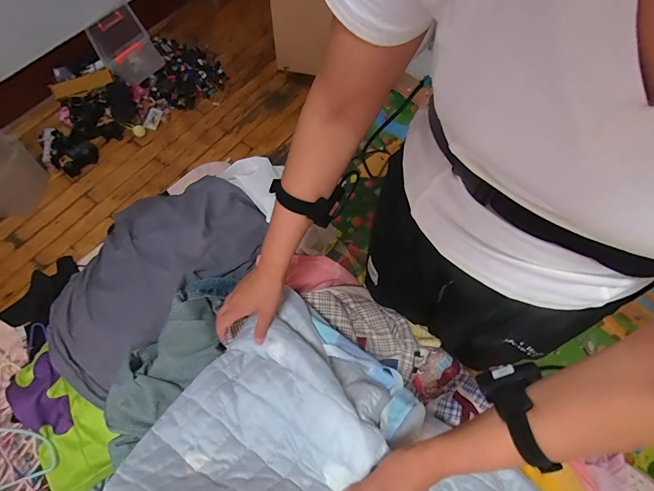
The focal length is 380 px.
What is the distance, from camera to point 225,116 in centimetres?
185.4

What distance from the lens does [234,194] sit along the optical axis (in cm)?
80.4

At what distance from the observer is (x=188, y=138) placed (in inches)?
71.71

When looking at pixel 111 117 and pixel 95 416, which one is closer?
pixel 95 416

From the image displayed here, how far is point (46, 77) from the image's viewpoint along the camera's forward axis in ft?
6.22

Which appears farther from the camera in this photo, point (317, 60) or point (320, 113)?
point (317, 60)

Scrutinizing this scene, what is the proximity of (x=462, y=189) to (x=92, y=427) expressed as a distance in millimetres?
776

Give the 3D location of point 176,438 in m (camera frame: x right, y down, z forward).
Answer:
(-0.205, 0.264, 0.517)

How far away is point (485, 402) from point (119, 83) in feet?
6.82

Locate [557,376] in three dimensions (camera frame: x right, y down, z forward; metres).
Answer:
(0.231, 0.131, 0.378)

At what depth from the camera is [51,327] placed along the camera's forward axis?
0.78 m

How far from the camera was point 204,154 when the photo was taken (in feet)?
5.82

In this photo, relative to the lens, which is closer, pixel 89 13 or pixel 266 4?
pixel 89 13

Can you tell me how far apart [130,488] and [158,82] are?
6.477ft

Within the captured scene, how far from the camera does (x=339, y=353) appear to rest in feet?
2.13

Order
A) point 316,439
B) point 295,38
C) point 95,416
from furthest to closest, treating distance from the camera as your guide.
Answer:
1. point 295,38
2. point 95,416
3. point 316,439

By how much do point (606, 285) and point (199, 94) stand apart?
1.99 metres

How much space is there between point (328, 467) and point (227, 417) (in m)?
0.16

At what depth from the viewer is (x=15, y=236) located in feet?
5.37

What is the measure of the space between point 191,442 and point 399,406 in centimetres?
29.5

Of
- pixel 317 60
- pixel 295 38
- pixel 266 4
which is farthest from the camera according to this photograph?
pixel 266 4

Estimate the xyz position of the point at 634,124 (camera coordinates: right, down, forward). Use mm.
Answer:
(165, -65, 203)

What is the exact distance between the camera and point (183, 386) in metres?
0.62
